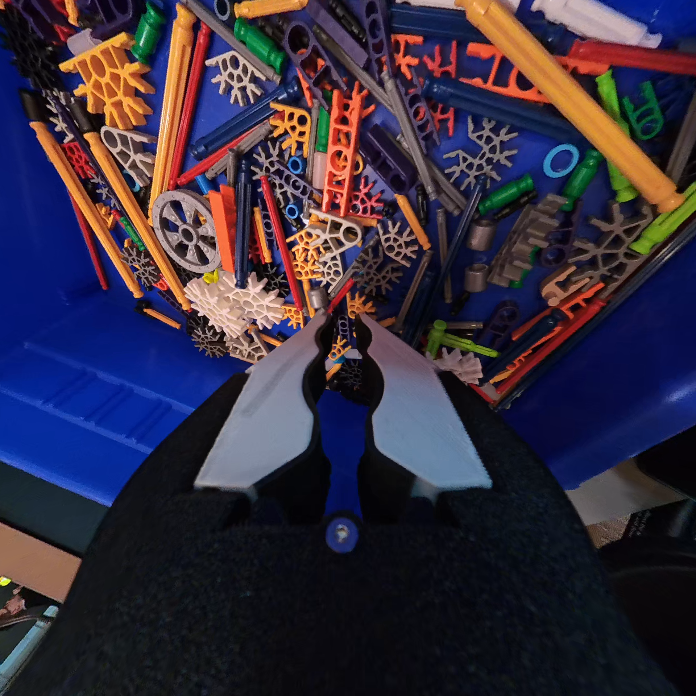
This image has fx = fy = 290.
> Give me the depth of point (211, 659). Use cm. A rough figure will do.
4 cm
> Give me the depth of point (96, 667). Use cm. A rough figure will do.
4 cm
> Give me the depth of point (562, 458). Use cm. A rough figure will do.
11 cm
